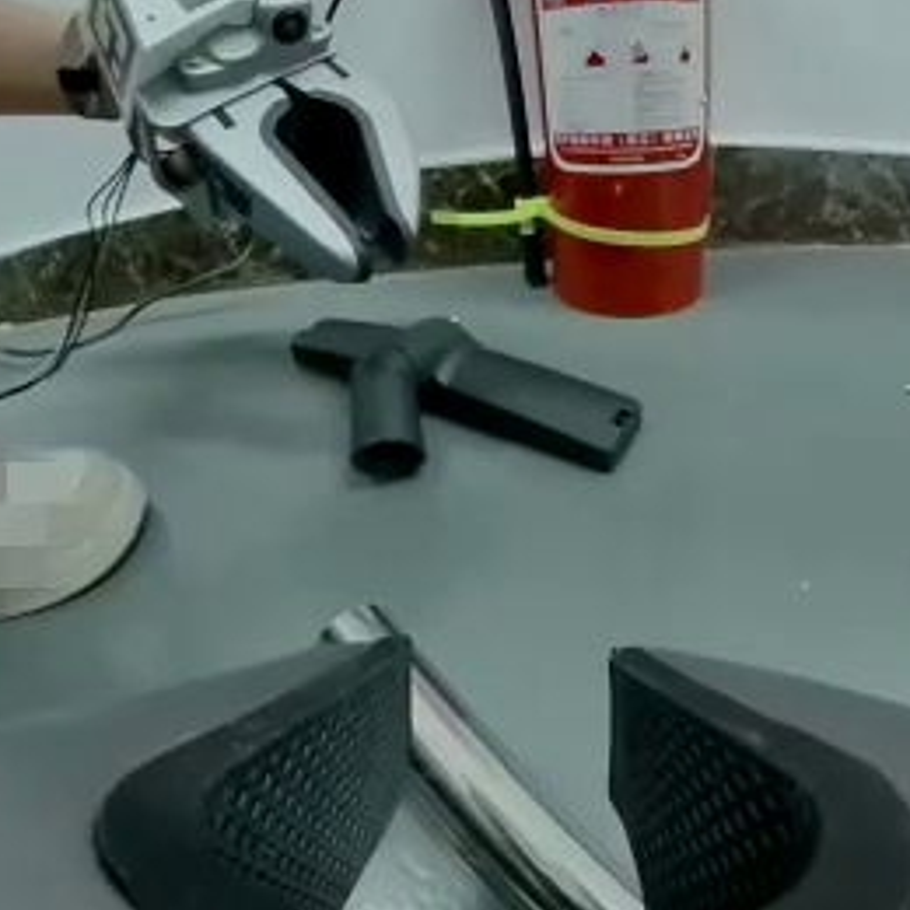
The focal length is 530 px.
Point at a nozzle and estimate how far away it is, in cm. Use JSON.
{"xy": [474, 400], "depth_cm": 30.0}
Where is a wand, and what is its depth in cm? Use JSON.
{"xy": [505, 820], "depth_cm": 12.8}
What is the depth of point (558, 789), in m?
0.15
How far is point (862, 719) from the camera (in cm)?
6.5
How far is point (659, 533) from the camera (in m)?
0.24
